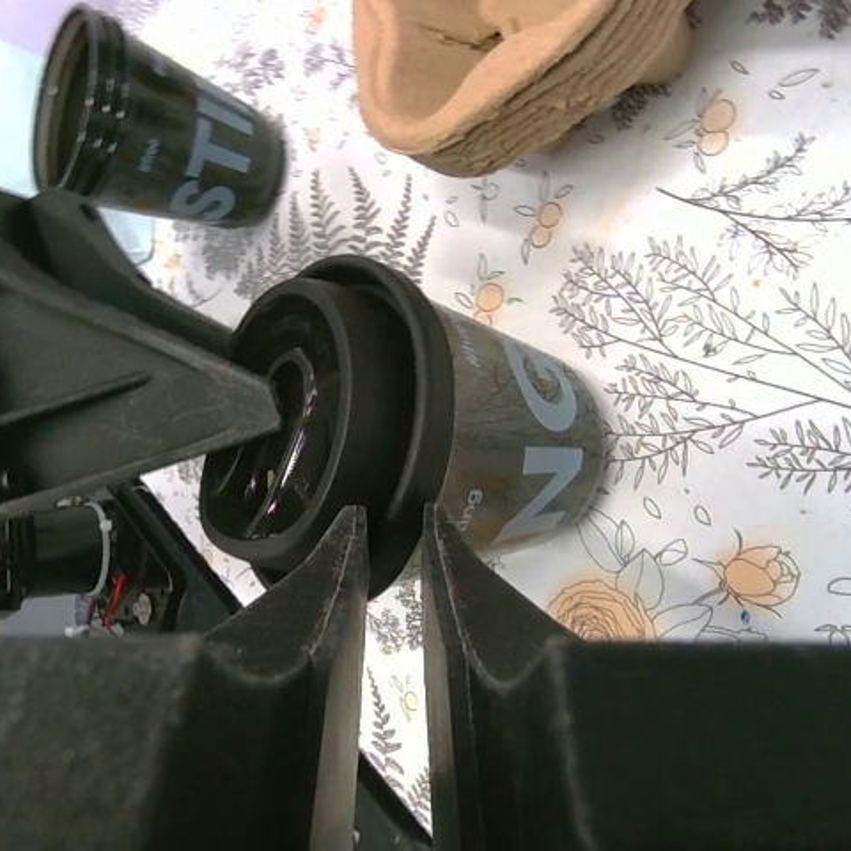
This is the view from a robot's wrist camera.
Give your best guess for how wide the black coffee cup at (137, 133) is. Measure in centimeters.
Approximately 7.0 cm.

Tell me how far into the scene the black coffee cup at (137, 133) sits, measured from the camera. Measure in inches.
Approximately 12.2 in.

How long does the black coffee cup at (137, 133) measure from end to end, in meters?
Approximately 0.125 m.

